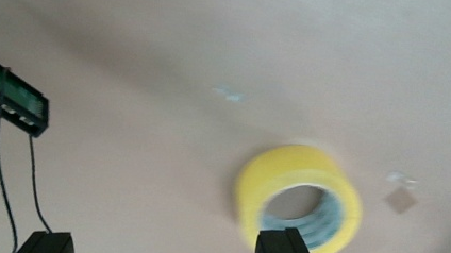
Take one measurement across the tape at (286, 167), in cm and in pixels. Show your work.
Real span ≈ 12.1 cm
Edge pixels: (237, 187), (361, 212)
Span in the image = √((361 − 237)² + (212 − 187)²) = 126 px
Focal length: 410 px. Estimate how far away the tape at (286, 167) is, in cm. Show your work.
Distance = focal length × real span ÷ span in the image = 410 × 12.1 ÷ 126 = 39.4 cm
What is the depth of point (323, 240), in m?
0.409
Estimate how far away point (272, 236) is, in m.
0.145
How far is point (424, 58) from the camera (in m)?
0.382
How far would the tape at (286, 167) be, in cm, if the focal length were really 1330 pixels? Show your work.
Distance = focal length × real span ÷ span in the image = 1330 × 12.1 ÷ 126 = 127.7 cm
